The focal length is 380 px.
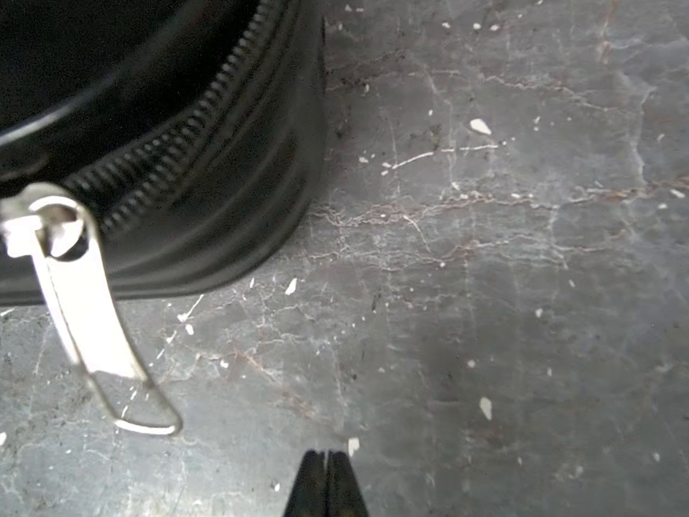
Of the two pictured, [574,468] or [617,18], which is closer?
[574,468]

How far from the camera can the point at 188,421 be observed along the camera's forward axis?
15.5cm

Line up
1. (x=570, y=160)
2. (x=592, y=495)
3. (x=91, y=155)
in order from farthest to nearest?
(x=570, y=160) → (x=592, y=495) → (x=91, y=155)

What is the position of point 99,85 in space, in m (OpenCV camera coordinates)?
(-0.041, -0.027, 0.062)

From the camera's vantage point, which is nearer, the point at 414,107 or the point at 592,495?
the point at 592,495

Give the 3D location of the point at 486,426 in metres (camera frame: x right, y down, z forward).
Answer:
(0.051, 0.056, 0.141)

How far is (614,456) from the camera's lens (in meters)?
0.135

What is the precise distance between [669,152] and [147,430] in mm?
230

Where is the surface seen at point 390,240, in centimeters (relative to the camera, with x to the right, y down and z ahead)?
(1.8, -0.7, 15.9)

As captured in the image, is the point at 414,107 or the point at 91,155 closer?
the point at 91,155

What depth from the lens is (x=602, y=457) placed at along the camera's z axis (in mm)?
135

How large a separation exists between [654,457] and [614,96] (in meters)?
0.126

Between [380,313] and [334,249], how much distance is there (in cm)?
3.1

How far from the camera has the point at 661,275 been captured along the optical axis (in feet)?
0.471

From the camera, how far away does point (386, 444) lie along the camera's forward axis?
5.69 inches

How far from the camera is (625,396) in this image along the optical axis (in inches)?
5.43

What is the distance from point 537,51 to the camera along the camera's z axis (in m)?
0.167

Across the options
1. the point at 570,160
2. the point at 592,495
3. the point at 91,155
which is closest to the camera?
the point at 91,155

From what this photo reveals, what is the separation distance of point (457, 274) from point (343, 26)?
4.79 inches

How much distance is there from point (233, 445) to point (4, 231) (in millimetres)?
115

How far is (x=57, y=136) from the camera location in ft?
0.204

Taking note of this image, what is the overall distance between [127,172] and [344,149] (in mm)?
113

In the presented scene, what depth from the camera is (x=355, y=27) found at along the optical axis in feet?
0.593
